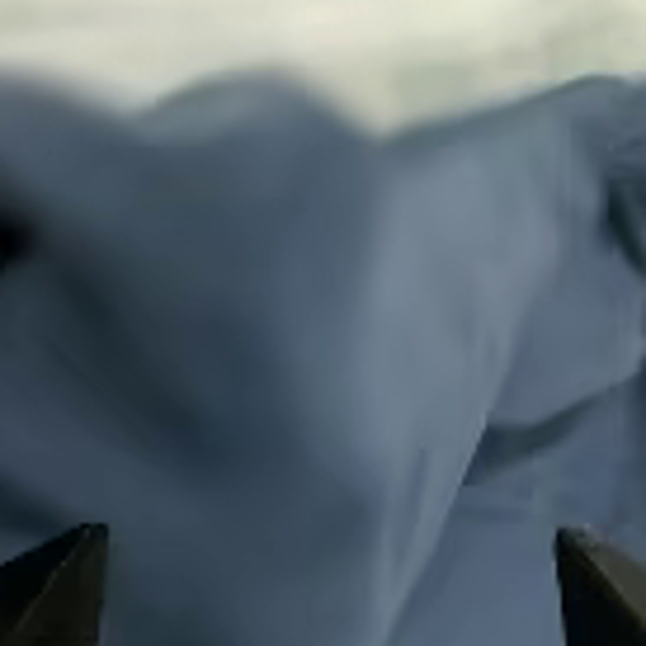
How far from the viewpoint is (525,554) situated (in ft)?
1.350

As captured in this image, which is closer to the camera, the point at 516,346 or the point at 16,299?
the point at 16,299

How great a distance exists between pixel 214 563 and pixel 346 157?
0.414 feet

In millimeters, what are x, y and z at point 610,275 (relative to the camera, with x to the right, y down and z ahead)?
(112, -18, 440)

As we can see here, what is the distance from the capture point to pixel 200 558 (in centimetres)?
31.4

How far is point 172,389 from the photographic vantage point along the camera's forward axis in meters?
0.307

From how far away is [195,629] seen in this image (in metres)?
0.314

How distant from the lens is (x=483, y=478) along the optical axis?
1.302 ft

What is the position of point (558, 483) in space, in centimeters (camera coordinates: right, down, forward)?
(8.9, 6.0, 42.3)

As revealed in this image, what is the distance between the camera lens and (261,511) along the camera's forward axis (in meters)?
0.325

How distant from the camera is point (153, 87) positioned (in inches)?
12.00

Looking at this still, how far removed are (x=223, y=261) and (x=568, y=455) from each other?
0.176m

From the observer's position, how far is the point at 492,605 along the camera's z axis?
0.401 meters

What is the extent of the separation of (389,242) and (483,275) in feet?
0.163

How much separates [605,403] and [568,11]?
0.147 metres

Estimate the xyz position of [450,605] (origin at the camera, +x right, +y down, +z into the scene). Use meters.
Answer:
(0.044, 0.098, 0.388)

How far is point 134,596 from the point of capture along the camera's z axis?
11.94 inches

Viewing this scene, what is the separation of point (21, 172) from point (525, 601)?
24.3 centimetres

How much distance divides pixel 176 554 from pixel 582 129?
0.722 feet

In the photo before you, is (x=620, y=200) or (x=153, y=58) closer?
(x=153, y=58)
